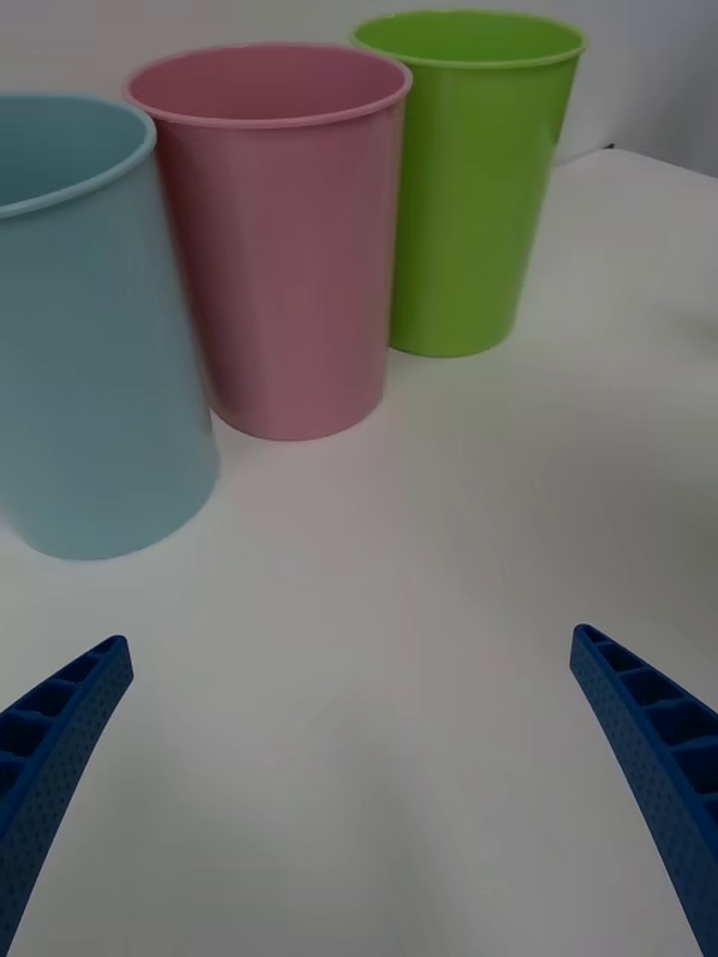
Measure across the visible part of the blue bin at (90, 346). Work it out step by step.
Actual span ≈ 26.1 cm
Edge pixels: (109, 103), (109, 557)
Span in pixels = 557 - 103 = 454 px
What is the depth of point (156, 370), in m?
0.32
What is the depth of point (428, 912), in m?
0.25
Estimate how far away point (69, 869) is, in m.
0.27
